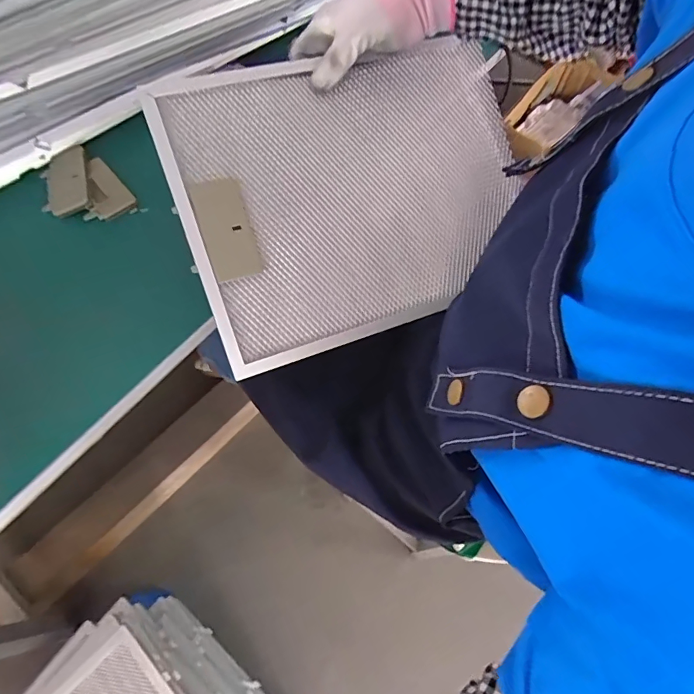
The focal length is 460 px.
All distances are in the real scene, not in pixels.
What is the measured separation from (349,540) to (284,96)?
3.092 feet

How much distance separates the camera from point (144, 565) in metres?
1.046

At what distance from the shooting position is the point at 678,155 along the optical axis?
184 mm

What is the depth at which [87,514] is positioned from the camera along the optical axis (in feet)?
3.222

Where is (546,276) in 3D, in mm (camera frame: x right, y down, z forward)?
(101, -36, 234)

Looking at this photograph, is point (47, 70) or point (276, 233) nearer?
point (276, 233)

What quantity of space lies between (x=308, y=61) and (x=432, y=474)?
0.421 meters

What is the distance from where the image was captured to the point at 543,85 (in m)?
0.799

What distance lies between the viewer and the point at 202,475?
44.72 inches

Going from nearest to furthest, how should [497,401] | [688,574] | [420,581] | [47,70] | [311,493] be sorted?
[688,574] → [497,401] → [47,70] → [420,581] → [311,493]

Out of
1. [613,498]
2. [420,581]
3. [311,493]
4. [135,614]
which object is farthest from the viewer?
[311,493]

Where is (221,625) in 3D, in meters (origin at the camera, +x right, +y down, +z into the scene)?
(-0.282, 0.628, 1.038)

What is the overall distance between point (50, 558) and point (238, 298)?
877 millimetres

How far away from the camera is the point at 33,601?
934 millimetres

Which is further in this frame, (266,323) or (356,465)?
(356,465)

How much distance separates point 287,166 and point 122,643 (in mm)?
543

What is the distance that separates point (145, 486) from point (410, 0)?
1.018 m

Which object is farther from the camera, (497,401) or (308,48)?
(308,48)

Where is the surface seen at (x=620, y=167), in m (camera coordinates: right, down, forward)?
(0.138, -0.091, 0.233)

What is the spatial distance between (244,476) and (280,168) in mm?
876

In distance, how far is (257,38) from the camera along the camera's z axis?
596 mm

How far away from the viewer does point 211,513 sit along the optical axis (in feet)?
3.652

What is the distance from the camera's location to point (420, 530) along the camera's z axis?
1.577ft
